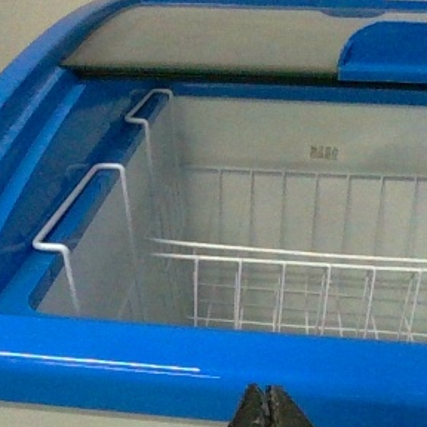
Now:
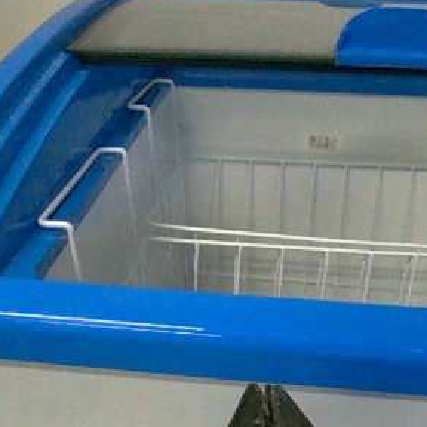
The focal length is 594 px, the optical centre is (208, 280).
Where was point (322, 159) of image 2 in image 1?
[324, 169]
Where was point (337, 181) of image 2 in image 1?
[339, 191]
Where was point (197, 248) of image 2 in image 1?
[197, 263]
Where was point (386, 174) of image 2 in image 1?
[388, 184]
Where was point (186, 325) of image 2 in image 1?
[183, 366]
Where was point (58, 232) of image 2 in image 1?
[54, 255]
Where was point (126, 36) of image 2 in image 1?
[124, 49]
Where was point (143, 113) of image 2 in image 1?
[141, 126]
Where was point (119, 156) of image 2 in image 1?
[116, 172]
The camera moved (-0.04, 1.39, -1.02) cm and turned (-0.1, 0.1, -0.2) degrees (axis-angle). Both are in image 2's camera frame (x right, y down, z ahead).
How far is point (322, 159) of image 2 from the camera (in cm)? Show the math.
In image 1: (324, 169)
Lens distortion: small
With the camera's turn undone = (324, 169) rotated by (0.1, -0.1, 0.2) degrees = (323, 168)
Shift in y = 168 - 159 = 9 px, too small to triangulate
Depth ~ 71.8 cm
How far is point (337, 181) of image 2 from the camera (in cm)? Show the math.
In image 1: (339, 191)
Lens distortion: small
With the camera's turn undone = (339, 191) rotated by (0.1, -0.1, 0.2) degrees = (338, 190)
Shift in y = 190 - 181 = 9 px, too small to triangulate
Depth ~ 73.1 cm
